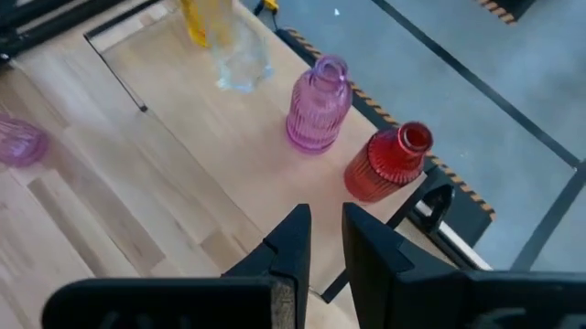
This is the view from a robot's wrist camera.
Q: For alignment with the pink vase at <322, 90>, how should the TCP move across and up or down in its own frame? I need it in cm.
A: right 1.1 centimeters / up 2.5 centimeters
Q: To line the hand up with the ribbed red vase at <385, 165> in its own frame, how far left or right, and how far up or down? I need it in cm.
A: right 6.8 centimeters / down 3.9 centimeters
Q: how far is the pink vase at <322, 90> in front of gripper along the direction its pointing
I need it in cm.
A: roughly 17.7 centimeters
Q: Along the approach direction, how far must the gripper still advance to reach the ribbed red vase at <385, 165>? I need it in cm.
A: roughly 15.4 centimeters
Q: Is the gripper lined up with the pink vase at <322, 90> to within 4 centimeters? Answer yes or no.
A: yes
